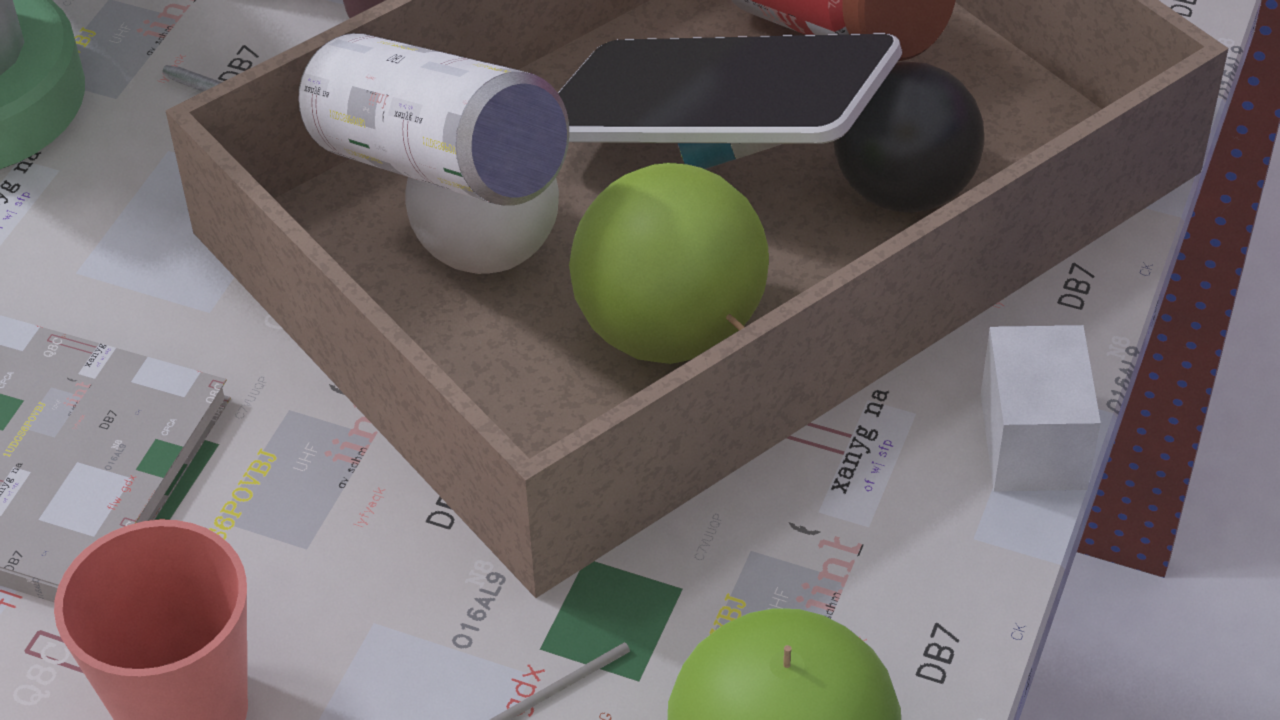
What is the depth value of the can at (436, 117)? approx. 92.8 cm
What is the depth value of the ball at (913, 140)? approx. 102.2 cm
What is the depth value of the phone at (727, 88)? approx. 104.1 cm
